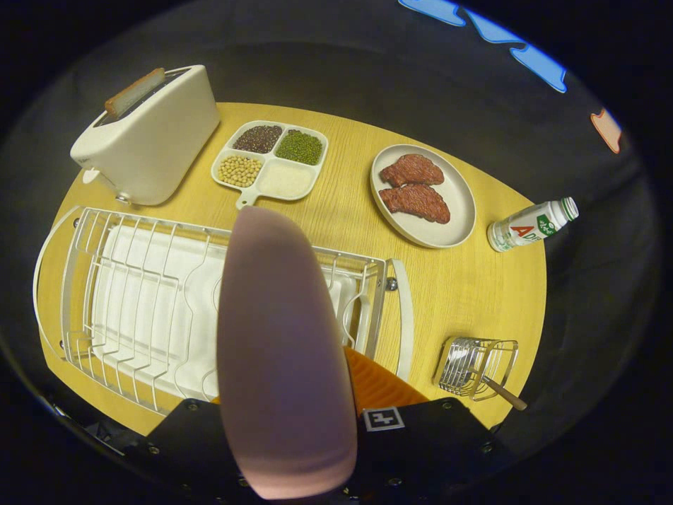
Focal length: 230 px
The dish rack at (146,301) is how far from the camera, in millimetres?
About 221 mm
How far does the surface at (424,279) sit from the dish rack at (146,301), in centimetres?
About 39.1 cm
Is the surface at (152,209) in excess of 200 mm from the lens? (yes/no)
Yes
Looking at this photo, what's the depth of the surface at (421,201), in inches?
About 13.4 in
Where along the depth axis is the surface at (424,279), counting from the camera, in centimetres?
About 32.2 cm
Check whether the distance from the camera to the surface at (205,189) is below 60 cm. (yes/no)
Yes
